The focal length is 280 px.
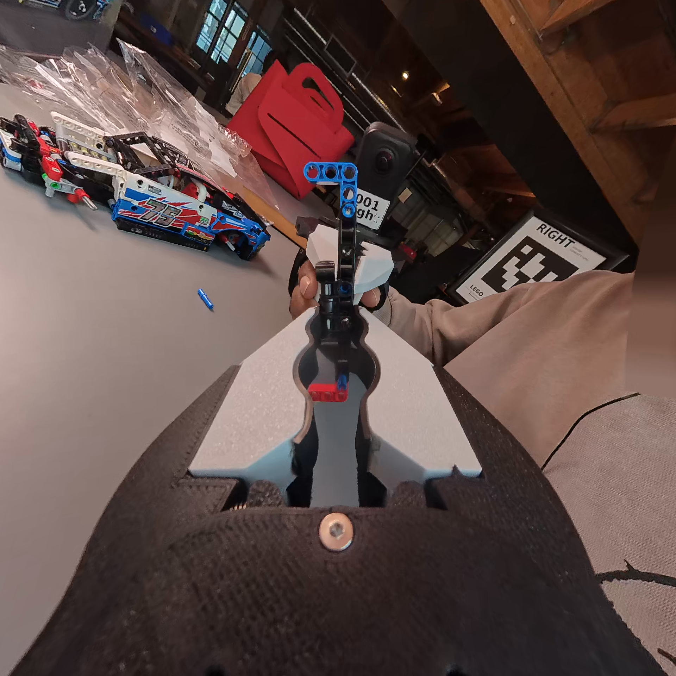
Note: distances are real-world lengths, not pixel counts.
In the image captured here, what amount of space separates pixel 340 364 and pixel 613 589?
0.213 m

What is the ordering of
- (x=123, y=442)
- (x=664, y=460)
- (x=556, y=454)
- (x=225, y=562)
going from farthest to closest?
1. (x=556, y=454)
2. (x=664, y=460)
3. (x=123, y=442)
4. (x=225, y=562)

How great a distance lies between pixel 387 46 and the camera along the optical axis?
13.644 feet

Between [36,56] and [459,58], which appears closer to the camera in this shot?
[36,56]

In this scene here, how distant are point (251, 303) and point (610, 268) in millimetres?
778

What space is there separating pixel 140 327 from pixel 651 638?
1.171 feet

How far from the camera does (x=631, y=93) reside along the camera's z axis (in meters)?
2.989

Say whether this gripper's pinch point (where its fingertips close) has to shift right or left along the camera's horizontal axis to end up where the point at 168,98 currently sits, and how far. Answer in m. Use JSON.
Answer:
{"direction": "left", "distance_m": 0.263}

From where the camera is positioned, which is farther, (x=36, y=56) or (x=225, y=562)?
(x=36, y=56)

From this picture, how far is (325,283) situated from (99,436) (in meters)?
0.137

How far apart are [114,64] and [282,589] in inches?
27.55

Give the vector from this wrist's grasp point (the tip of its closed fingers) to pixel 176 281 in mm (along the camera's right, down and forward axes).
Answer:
(-156, -40, 120)

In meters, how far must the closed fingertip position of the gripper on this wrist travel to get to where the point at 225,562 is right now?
0.119

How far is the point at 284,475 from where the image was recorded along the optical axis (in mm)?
70

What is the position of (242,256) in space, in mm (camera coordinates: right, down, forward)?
(-138, -117, 407)

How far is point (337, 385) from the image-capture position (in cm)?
14.3

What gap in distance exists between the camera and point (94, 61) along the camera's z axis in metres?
0.406

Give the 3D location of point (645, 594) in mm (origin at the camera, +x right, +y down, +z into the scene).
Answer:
(174, 145, 160)

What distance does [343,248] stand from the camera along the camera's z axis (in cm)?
12.9

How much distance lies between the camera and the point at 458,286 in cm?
83.7

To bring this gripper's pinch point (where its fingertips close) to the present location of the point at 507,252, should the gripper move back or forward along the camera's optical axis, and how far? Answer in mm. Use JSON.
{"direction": "forward", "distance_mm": 614}

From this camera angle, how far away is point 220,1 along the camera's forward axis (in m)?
3.675

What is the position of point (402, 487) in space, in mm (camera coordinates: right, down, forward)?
(14, 32, 60)

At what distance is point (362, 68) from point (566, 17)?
126.07 inches

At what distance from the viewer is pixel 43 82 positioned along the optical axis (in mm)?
356

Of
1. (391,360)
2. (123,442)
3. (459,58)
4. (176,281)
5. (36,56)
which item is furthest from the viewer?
(459,58)

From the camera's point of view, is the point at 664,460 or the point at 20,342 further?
the point at 664,460
